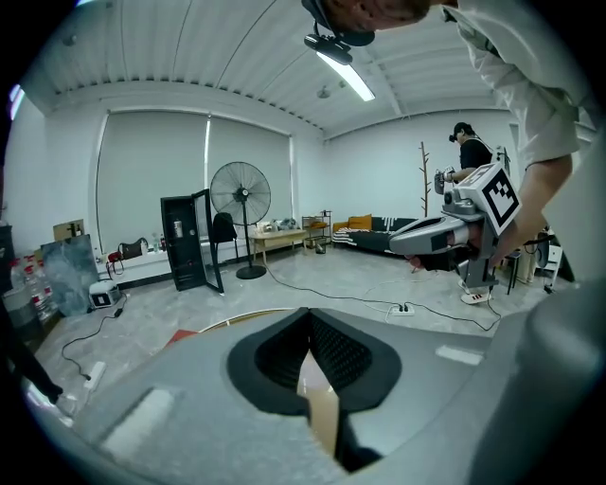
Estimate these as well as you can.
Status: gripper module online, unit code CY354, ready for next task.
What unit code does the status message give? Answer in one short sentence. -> The unit code is CY354.
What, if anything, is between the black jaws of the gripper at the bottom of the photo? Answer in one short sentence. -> A thin, pale tan and whitish object is between the black jaws.
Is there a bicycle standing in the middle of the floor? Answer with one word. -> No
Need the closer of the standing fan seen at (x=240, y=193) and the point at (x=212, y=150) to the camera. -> The standing fan seen at (x=240, y=193).
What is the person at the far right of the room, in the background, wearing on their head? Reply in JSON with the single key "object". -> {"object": "black cap"}
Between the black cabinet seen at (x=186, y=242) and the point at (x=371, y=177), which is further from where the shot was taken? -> The point at (x=371, y=177).
